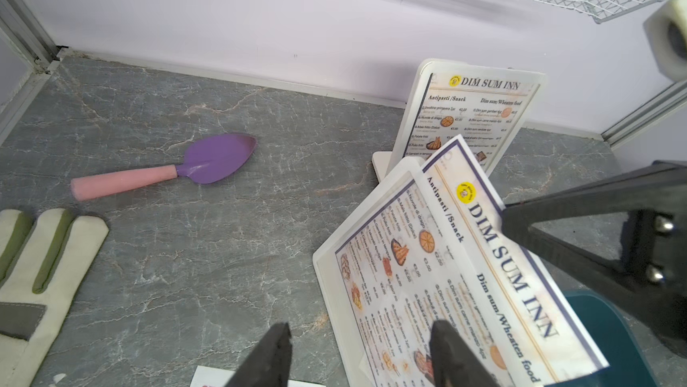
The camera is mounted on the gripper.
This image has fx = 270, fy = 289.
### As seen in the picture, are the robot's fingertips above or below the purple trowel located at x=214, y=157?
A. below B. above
A

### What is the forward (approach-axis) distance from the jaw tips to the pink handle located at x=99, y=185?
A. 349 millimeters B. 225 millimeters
B

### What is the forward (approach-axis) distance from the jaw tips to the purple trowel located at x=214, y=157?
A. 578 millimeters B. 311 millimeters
B

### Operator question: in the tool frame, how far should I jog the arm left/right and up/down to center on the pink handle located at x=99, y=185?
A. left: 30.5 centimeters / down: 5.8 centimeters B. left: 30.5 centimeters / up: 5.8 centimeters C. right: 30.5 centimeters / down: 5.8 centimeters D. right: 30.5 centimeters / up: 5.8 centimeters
A

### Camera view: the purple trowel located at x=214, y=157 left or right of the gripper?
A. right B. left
B

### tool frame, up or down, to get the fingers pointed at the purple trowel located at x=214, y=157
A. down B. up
A

